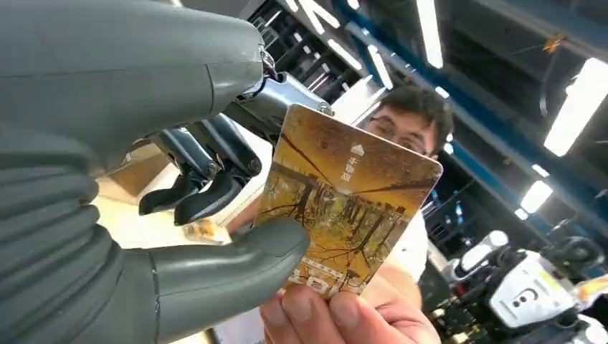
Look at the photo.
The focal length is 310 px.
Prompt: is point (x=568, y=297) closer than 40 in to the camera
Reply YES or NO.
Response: NO

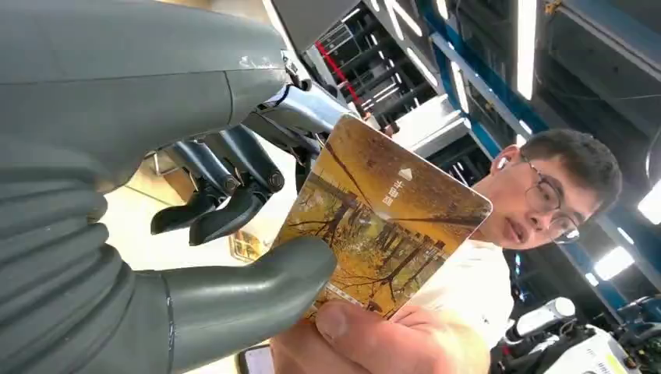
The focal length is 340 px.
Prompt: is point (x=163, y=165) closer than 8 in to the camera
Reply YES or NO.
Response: NO

